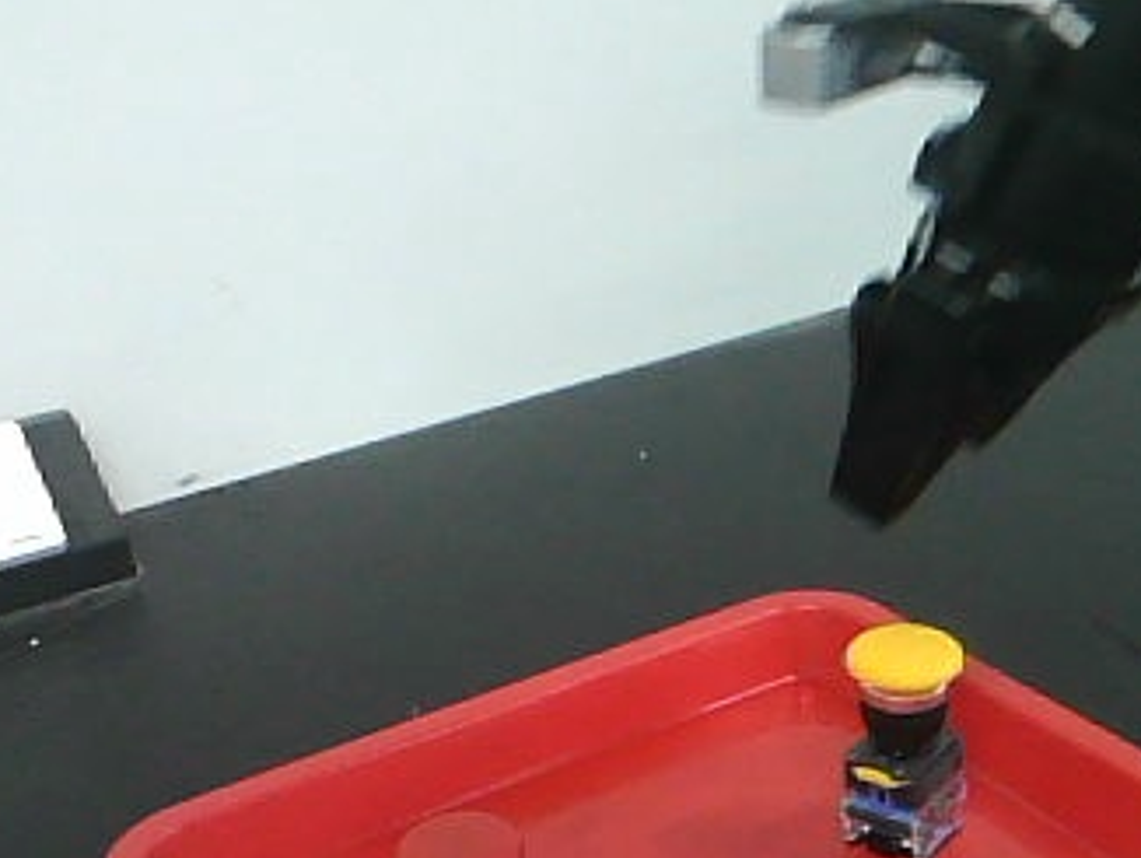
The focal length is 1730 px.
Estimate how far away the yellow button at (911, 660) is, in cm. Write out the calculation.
Physical size ≈ 3.8 cm
Edges: (845, 660), (960, 660)
Apparent size = 960 − 845 = 115 px
Distance from the camera = focal length × physical size ÷ apparent size = 1730 × 3.8 ÷ 115 = 57.2 cm
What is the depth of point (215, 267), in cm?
95.0
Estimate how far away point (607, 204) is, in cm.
104.1
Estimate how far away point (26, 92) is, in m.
0.872
